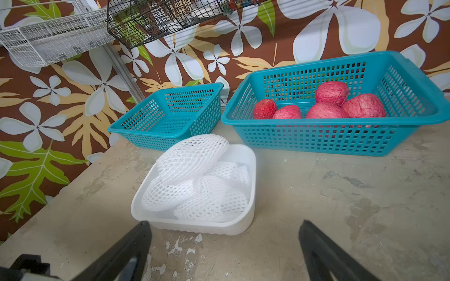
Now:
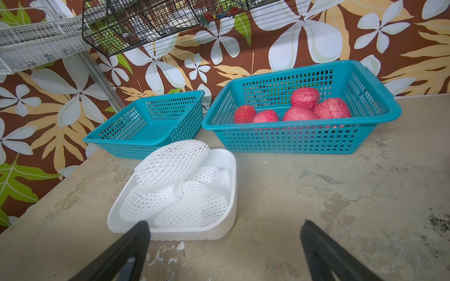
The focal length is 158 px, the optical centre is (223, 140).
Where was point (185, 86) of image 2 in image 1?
[204, 78]
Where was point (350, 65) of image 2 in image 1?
[388, 56]
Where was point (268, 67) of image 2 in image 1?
[292, 59]
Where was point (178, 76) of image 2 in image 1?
[197, 68]
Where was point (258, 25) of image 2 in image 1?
[283, 13]
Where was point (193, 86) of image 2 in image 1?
[211, 78]
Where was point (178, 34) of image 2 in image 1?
[199, 25]
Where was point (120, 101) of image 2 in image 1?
[140, 92]
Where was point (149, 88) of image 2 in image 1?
[168, 80]
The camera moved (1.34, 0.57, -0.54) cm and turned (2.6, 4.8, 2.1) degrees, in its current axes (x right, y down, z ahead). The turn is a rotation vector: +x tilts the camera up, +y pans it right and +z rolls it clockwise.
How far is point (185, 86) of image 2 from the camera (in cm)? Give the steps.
Match in image 1: (204, 78)
Lens distortion: small
Without the rotation = (204, 78) rotated by (-2.6, -4.8, -2.1) degrees = (189, 86)
Parallax in x = 189 - 185 = 4 px, too small to triangulate
Estimated depth ~ 62.9 cm
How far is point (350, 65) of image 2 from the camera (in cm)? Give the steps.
Match in image 1: (388, 56)
Lens distortion: small, but non-square pixels can throw off triangulation
Estimated depth ~ 39.7 cm
